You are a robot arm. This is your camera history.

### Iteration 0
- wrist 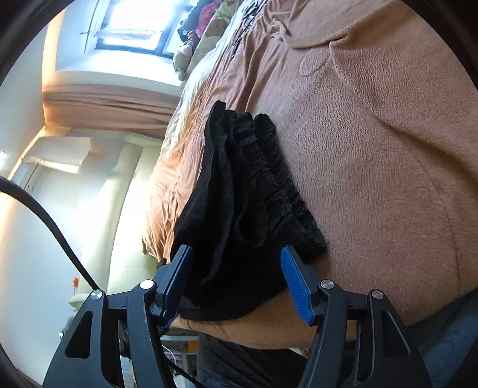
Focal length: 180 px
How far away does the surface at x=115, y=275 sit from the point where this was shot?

The surface at x=115, y=275 sits about 1083 mm away.

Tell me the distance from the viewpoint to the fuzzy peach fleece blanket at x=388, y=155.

Maybe 93 mm.


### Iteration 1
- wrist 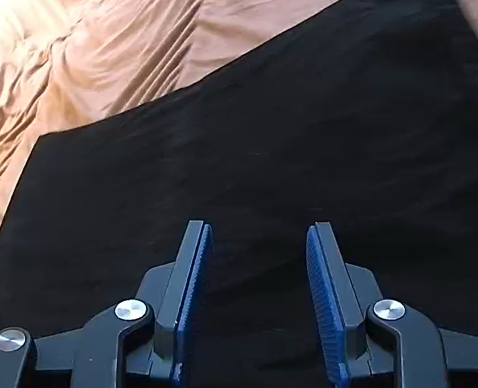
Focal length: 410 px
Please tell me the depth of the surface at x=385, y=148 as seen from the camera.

It's roughly 235 mm from the lens.

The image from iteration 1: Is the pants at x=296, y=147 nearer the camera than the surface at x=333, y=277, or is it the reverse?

The nearer one is the surface at x=333, y=277.

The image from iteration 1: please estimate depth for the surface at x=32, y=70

About 751 mm.

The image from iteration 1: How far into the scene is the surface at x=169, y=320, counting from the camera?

Roughly 83 mm from the viewpoint.

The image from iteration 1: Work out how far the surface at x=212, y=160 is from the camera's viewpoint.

309 mm, roughly.

